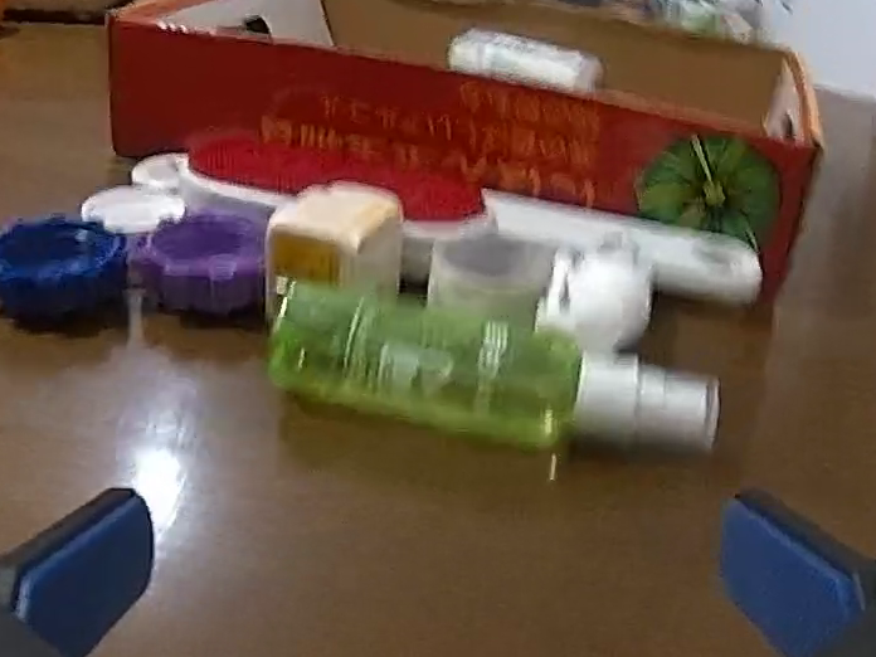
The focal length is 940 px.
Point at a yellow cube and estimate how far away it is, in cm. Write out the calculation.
Position in the image: (332, 234)
Edge pixels: (267, 237), (403, 240)
Apparent size = sqrt((403 - 267)**2 + (240 - 237)**2) = 136 px
True size ~ 4.5 cm
Depth = focal length * true size / apparent size = 940 * 4.5 / 136 = 31.1 cm
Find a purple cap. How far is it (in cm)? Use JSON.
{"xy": [200, 259], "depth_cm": 31.2}
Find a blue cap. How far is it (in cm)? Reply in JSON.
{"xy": [52, 272], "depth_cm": 29.1}
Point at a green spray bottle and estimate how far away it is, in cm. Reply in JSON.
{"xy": [439, 366], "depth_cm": 25.9}
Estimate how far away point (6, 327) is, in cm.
29.2
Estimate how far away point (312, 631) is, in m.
0.20
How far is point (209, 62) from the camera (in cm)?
41.1
